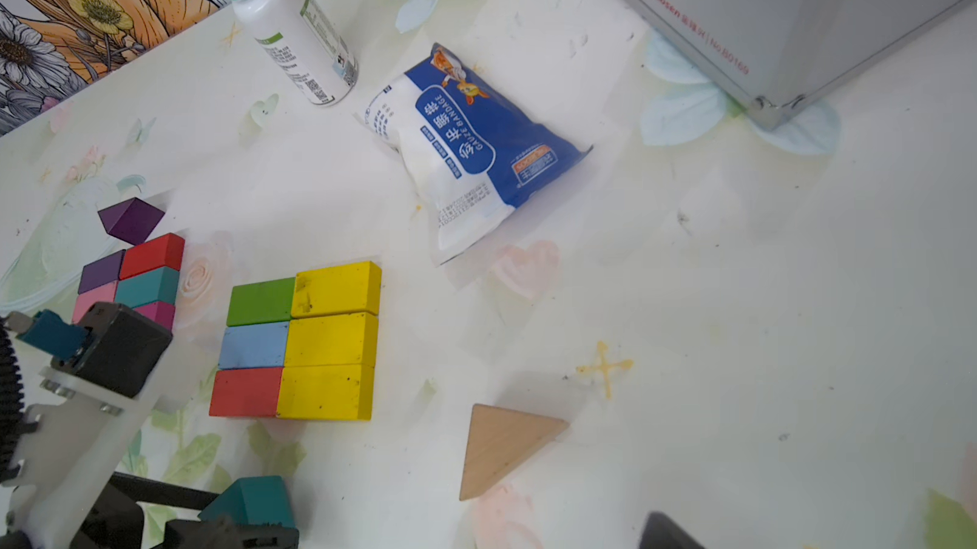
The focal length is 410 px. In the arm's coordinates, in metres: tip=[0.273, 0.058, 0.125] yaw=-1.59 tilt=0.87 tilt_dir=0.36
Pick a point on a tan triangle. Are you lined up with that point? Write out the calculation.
Tan triangle: at (506, 435)
Spot straight below the gripper: (539, 488)
Gap right in the picture ≈ -0.007 m
Gap up in the picture ≈ 0.022 m
Picture right, in the arm's axes = (cos(yaw), sin(yaw)) = (cos(-1.59), sin(-1.59)) = (-0.019, -1.000)
Picture up, in the arm's axes = (-sin(yaw), cos(yaw)) = (1.000, -0.019)
Move = gap right · picture right + gap up · picture up = -0.007 · (-0.019, -1.000) + 0.022 · (1.000, -0.019) = (0.022, 0.007) m
Target = tip + move = (0.273, 0.058) + (0.022, 0.007) = (0.295, 0.065) m
Distance to move = √(0.022² + 0.007²) = 0.023 m
Lined up (within 0.02 m)? 0.023 ≥ 0.02, so no
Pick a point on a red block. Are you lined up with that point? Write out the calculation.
Red block: at (243, 390)
Spot straight below the gripper: (539, 488)
Gap right in the picture ≈ -0.190 m
Gap up in the picture ≈ 0.050 m
Picture right, in the arm's axes = (cos(yaw), sin(yaw)) = (cos(-1.59), sin(-1.59)) = (-0.019, -1.000)
Picture up, in the arm's axes = (-sin(yaw), cos(yaw)) = (1.000, -0.019)
Move = gap right · picture right + gap up · picture up = -0.190 · (-0.019, -1.000) + 0.050 · (1.000, -0.019) = (0.054, 0.189) m
Target = tip + move = (0.273, 0.058) + (0.054, 0.189) = (0.327, 0.247) m
Distance to move = √(0.054² + 0.189²) = 0.197 m
Lined up (within 0.02 m)? 0.197 ≥ 0.02, so no
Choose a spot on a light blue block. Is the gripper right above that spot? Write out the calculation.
Light blue block: at (251, 344)
Spot straight below the gripper: (539, 488)
Gap right in the picture ≈ -0.189 m
Gap up in the picture ≈ 0.079 m
Picture right, in the arm's axes = (cos(yaw), sin(yaw)) = (cos(-1.59), sin(-1.59)) = (-0.019, -1.000)
Picture up, in the arm's axes = (-sin(yaw), cos(yaw)) = (1.000, -0.019)
Move = gap right · picture right + gap up · picture up = -0.189 · (-0.019, -1.000) + 0.079 · (1.000, -0.019) = (0.083, 0.187) m
Target = tip + move = (0.273, 0.058) + (0.083, 0.187) = (0.356, 0.245) m
Distance to move = √(0.083² + 0.187²) = 0.205 m
Lined up (within 0.02 m)? 0.205 ≥ 0.02, so no
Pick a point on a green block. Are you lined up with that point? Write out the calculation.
Green block: at (260, 301)
Spot straight below the gripper: (539, 488)
Gap right in the picture ≈ -0.186 m
Gap up in the picture ≈ 0.108 m
Picture right, in the arm's axes = (cos(yaw), sin(yaw)) = (cos(-1.59), sin(-1.59)) = (-0.019, -1.000)
Picture up, in the arm's axes = (-sin(yaw), cos(yaw)) = (1.000, -0.019)
Move = gap right · picture right + gap up · picture up = -0.186 · (-0.019, -1.000) + 0.108 · (1.000, -0.019) = (0.112, 0.184) m
Target = tip + move = (0.273, 0.058) + (0.112, 0.184) = (0.385, 0.242) m
Distance to move = √(0.112² + 0.184²) = 0.215 m
Lined up (within 0.02 m)? 0.215 ≥ 0.02, so no
